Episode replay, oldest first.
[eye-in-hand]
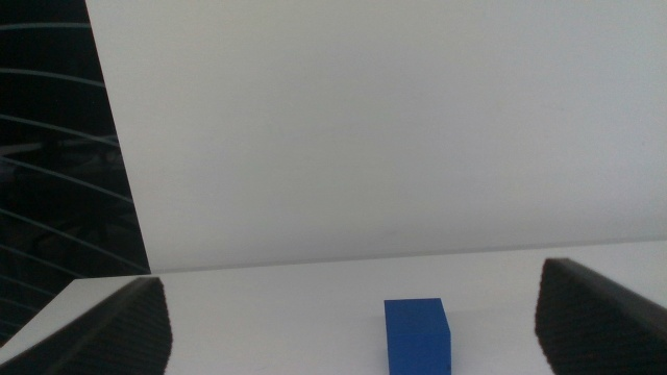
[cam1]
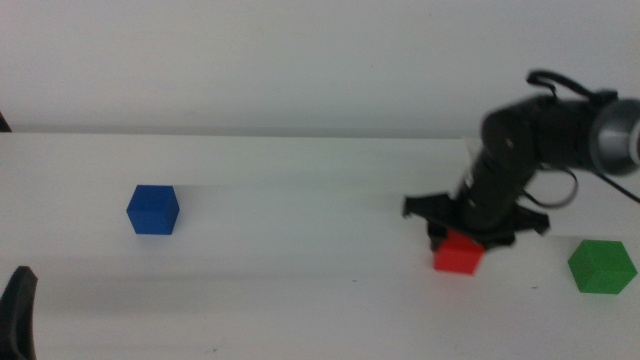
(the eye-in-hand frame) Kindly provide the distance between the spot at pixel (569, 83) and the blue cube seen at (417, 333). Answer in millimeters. 373mm
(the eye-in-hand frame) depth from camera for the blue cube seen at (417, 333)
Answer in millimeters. 363mm
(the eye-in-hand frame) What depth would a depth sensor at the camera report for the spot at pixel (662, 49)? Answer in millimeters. 545mm
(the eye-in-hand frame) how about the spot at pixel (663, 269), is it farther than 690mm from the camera no
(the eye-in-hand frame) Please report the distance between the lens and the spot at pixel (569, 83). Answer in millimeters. 559mm
